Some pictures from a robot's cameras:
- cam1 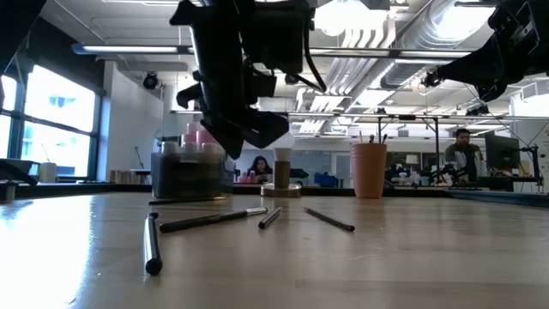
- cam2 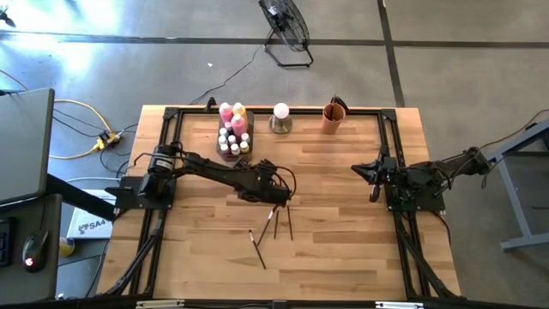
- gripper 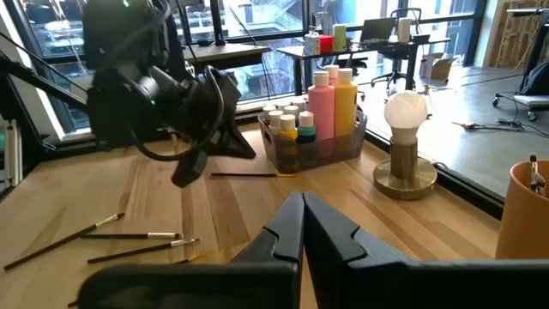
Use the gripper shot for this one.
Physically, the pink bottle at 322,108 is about 13 cm in length.
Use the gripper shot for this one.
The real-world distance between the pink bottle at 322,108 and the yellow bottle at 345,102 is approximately 5 cm.
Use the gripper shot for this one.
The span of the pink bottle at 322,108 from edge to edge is 5 cm.
